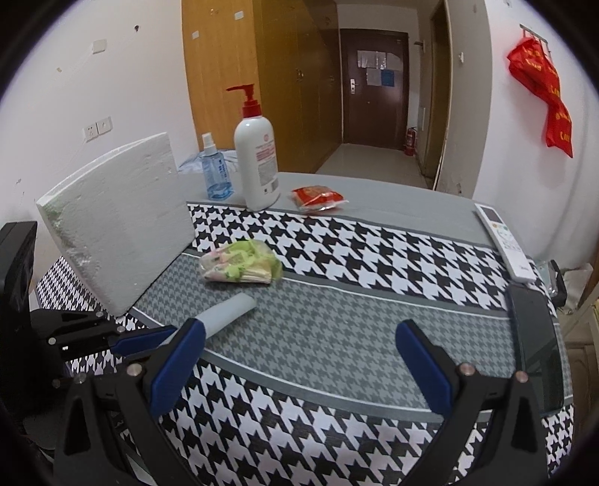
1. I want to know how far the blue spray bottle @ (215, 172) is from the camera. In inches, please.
14.5 in
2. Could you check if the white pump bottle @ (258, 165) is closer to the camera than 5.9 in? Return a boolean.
false
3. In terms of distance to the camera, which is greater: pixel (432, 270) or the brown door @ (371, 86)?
the brown door @ (371, 86)
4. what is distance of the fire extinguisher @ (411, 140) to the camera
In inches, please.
110.6 in
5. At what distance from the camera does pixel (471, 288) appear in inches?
8.0 in
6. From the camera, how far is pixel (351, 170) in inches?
96.5 in
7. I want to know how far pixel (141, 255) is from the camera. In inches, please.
8.6 in
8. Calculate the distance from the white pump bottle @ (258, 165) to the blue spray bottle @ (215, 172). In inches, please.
4.4 in
